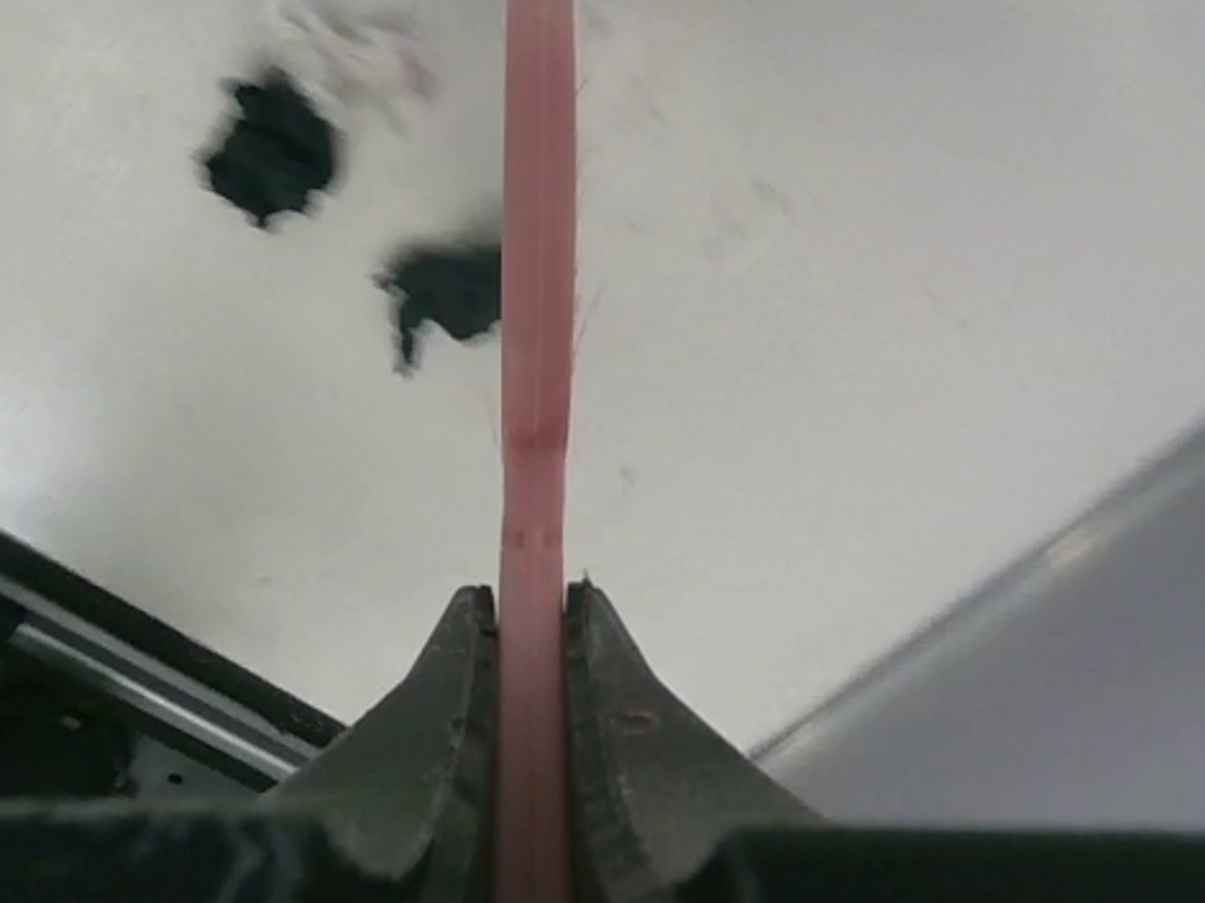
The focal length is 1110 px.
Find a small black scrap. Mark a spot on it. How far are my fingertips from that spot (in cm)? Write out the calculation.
Where the fingertips would meet: pixel (534, 605), depth ≈ 14.9 cm
Small black scrap: pixel (275, 162), depth ≈ 30.9 cm
Ahead = object depth - fingertip depth = 30.9 - 14.9 = 16.0 cm
Right of the fingertips ≈ -7.4 cm
Down from the fingertips ≈ -10.5 cm
Distance = sqrt(ahead^2 + right^2 + down^2) = sqrt(16.0^2 + (-7.4)^2 + (-10.5)^2) = 20.5 cm
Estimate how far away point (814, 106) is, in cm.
31.8
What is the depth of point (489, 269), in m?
0.33
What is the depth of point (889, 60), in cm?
31.2
